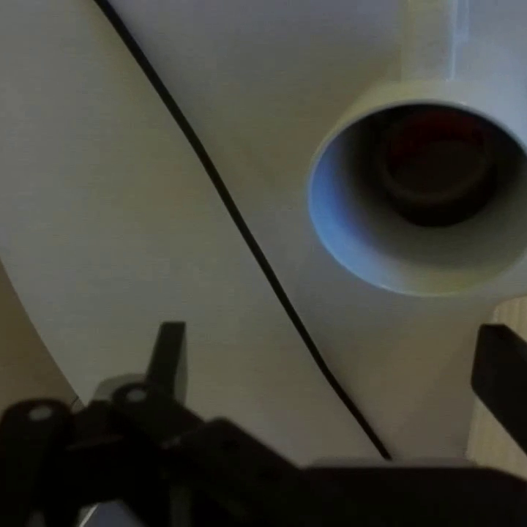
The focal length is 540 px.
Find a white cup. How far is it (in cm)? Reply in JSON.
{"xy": [419, 260], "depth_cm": 22.4}
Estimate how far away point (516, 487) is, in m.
0.090
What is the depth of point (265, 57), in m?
0.295
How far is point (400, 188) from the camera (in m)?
0.232
